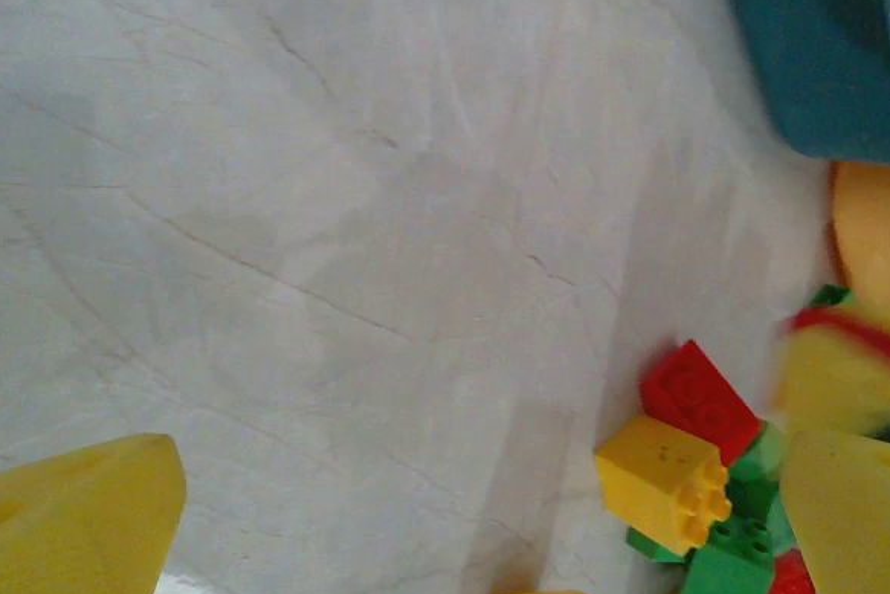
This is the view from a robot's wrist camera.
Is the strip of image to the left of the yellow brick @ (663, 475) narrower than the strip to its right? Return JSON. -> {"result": "no"}
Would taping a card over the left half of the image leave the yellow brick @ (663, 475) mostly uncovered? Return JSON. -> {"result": "yes"}
